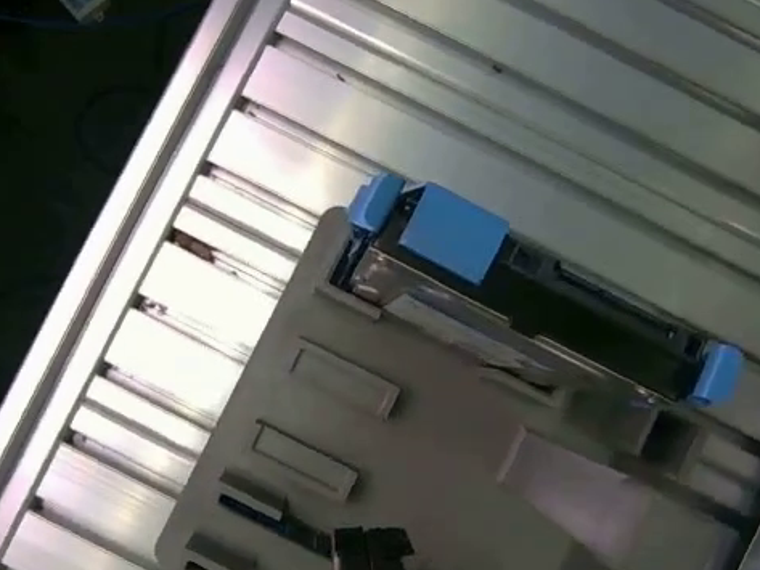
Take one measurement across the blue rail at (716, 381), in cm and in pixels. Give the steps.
True span ~ 1.8 cm
Edge pixels: (706, 407), (731, 346)
Span in pixels = sqrt((731 - 706)**2 + (407 - 346)**2) = 66 px
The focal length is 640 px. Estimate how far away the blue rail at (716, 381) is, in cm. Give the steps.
Depth = focal length * true span / span in pixels = 640 * 1.8 / 66 = 17.5 cm
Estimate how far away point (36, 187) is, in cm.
116.9
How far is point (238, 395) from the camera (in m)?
0.329
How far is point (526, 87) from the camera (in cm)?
34.5
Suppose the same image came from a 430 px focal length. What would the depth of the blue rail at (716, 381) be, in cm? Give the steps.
Depth = focal length * true span / span in pixels = 430 * 1.8 / 66 = 11.7 cm
